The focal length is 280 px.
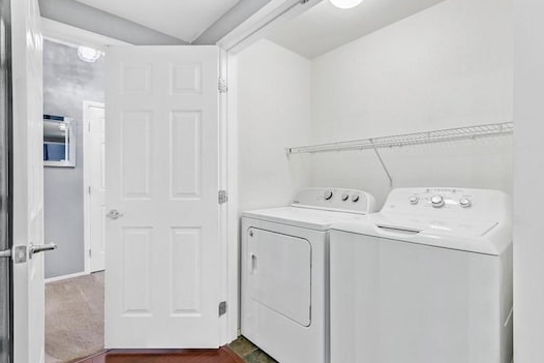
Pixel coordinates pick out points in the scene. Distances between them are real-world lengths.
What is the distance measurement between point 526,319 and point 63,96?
4.28 metres

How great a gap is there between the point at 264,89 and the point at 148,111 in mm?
931

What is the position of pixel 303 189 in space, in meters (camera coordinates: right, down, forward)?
(0.29, 0.07, 2.48)

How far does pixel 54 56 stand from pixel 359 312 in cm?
408

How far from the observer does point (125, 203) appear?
1.98 metres

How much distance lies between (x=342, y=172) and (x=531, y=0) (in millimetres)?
1793

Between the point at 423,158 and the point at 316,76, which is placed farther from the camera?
the point at 316,76

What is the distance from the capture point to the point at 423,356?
1109mm

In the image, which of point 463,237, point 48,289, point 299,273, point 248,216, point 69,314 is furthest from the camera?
point 48,289

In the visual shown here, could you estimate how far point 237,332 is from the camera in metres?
2.15

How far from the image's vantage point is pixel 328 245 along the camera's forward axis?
1.56 m

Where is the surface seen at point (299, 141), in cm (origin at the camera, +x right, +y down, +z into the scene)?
(27, -39, 265)

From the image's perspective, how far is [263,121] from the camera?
235cm

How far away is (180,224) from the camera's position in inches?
78.6

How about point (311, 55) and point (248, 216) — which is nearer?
point (248, 216)

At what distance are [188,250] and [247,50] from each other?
1.62 metres

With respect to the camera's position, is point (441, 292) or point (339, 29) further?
point (339, 29)

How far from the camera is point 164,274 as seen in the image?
78.5 inches

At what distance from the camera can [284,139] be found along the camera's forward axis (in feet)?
8.26

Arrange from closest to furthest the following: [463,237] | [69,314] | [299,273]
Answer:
[463,237] → [299,273] → [69,314]

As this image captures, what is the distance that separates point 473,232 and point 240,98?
1735 millimetres

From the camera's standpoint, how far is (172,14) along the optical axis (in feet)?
6.59

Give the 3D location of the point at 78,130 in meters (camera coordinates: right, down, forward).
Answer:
(-2.31, -0.61, 3.43)
